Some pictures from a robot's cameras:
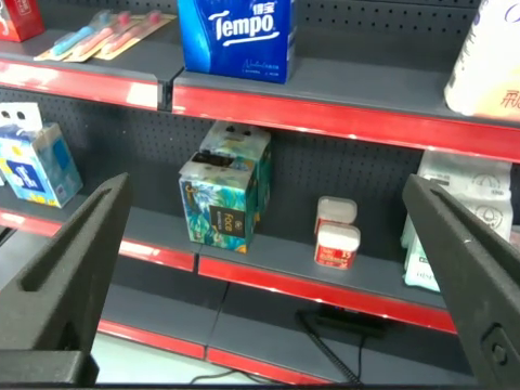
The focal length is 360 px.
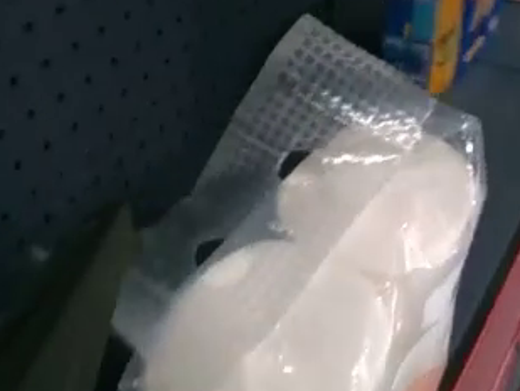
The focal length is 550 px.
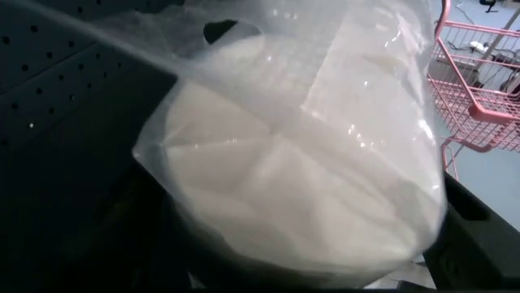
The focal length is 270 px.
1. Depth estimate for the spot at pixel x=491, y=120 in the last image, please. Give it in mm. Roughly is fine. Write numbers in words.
five hundred ninety-four millimetres
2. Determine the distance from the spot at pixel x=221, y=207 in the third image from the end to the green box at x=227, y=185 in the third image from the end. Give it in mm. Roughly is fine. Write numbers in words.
fifty-four millimetres
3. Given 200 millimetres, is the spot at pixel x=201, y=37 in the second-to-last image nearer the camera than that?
no
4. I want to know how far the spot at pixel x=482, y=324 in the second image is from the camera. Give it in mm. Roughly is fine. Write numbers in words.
three hundred twenty-four millimetres
